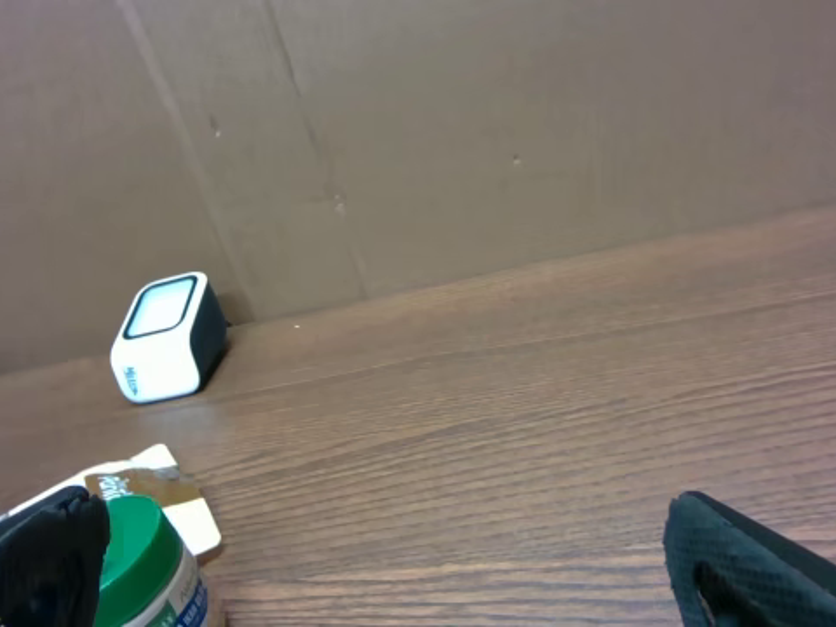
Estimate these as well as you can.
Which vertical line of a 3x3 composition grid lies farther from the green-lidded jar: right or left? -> right
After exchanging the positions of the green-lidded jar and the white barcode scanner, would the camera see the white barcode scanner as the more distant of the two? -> no
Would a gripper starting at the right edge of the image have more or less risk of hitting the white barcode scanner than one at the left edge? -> less
